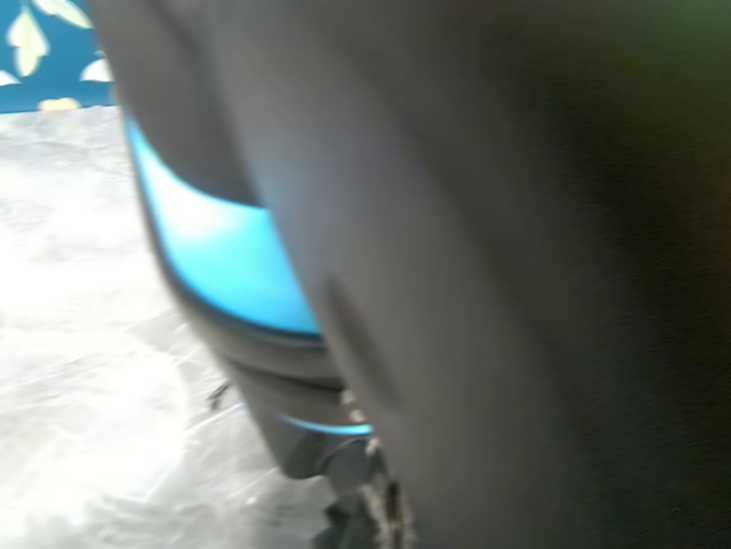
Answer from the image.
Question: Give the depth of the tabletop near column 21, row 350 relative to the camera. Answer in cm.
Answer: 23.3 centimetres

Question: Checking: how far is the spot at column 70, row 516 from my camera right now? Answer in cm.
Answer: 18.5 centimetres

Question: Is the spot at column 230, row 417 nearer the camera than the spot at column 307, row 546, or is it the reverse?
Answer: the spot at column 307, row 546

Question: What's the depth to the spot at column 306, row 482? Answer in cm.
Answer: 19.7 centimetres

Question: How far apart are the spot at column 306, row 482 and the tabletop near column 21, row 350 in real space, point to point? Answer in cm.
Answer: 17.4 centimetres

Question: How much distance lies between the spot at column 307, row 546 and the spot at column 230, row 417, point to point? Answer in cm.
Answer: 7.1 centimetres

